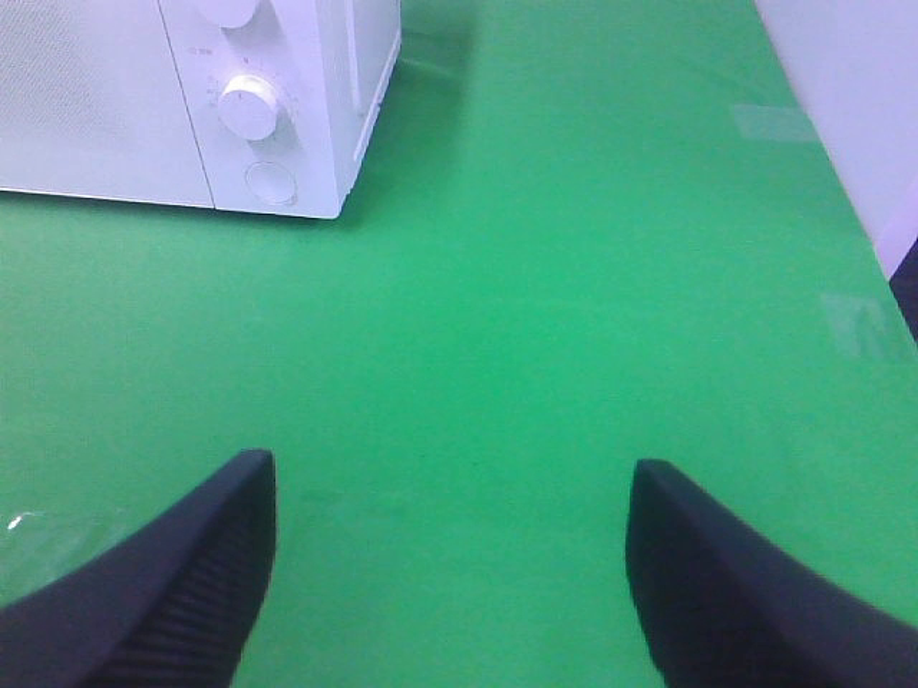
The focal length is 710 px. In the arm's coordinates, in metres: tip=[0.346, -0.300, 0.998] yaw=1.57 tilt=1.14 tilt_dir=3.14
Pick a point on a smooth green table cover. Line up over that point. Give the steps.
Smooth green table cover: at (575, 278)
Spot straight below the gripper: below the image
Gap right in the image ≈ 0.095 m
Gap up in the image ≈ 0.314 m
Image right, in the arm's axes = (cos(yaw), sin(yaw)) = (cos(1.57), sin(1.57)) = (0.001, 1.000)
Image up, in the arm's axes = (-sin(yaw), cos(yaw)) = (-1.000, 0.001)
Move = gap right × image right + gap up × image up = 0.095 × (0.001, 1.000) + 0.314 × (-1.000, 0.001) = (-0.314, 0.095) m
Target = tip + move = (0.346, -0.300) + (-0.314, 0.095) = (0.032, -0.205) m
Distance to move = √((-0.314)² + 0.095²) = 0.328 m
Lined up before the move (within 0.02 m)? 0.328 ≥ 0.02, so no
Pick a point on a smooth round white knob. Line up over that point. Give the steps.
Smooth round white knob: at (247, 106)
Spot straight below the gripper: below the image
Gap right in the image ≈ -0.122 m
Gap up in the image ≈ 0.340 m
Image right, in the arm's axes = (cos(yaw), sin(yaw)) = (cos(1.57), sin(1.57)) = (0.001, 1.000)
Image up, in the arm's axes = (-sin(yaw), cos(yaw)) = (-1.000, 0.001)
Move = gap right × image right + gap up × image up = -0.122 × (0.001, 1.000) + 0.340 × (-1.000, 0.001) = (-0.340, -0.122) m
Target = tip + move = (0.346, -0.300) + (-0.340, -0.122) = (0.006, -0.422) m
Distance to move = √((-0.340)² + (-0.122)²) = 0.361 m
Lined up before the move (within 0.02 m)? 0.361 ≥ 0.02, so no
